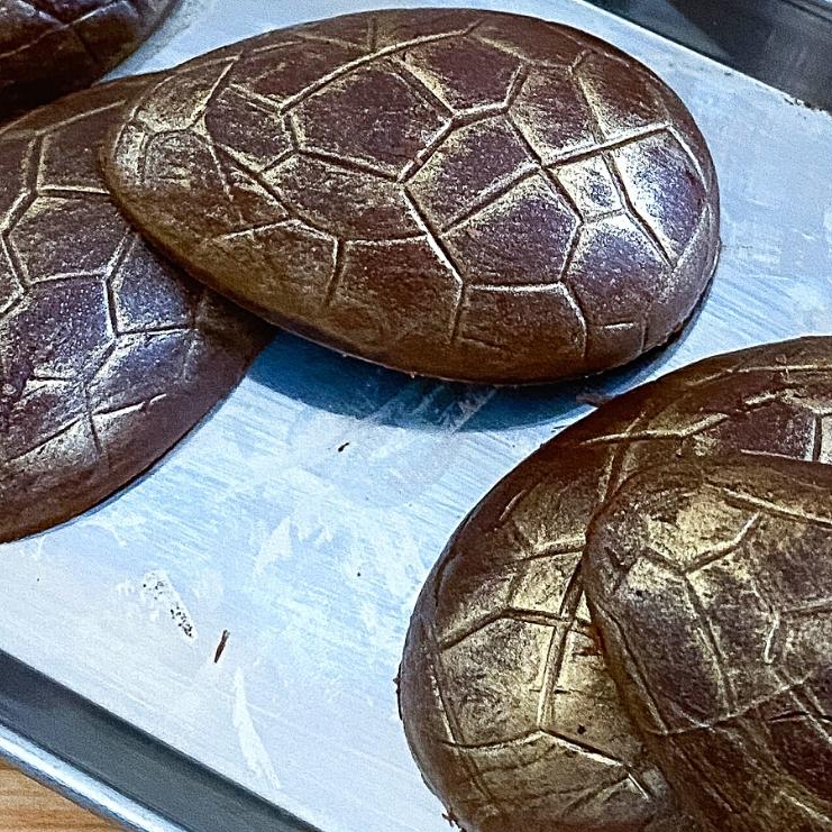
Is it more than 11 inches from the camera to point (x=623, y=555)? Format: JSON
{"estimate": true}
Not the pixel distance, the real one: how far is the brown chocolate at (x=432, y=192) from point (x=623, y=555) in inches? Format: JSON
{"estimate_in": 3.4}
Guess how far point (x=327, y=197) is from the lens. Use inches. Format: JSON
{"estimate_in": 16.0}
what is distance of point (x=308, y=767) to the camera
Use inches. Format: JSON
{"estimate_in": 17.4}
